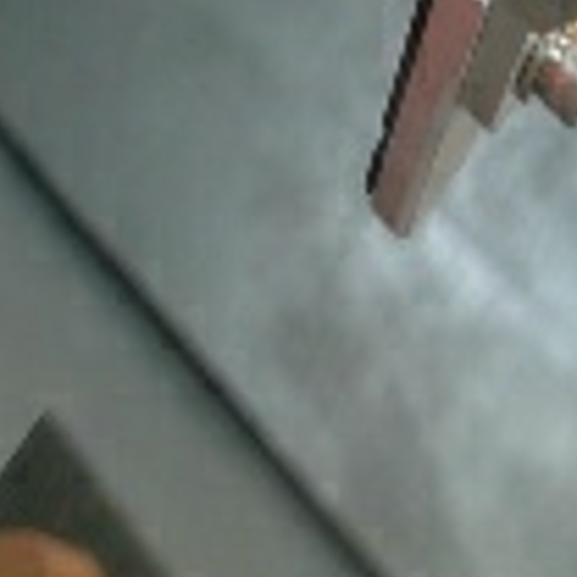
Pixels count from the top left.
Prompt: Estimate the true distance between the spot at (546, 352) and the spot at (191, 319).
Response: Around 0.164 meters.

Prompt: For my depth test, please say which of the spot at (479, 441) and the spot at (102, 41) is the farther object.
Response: The spot at (102, 41).

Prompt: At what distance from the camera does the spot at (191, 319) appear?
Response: Around 0.430 meters.

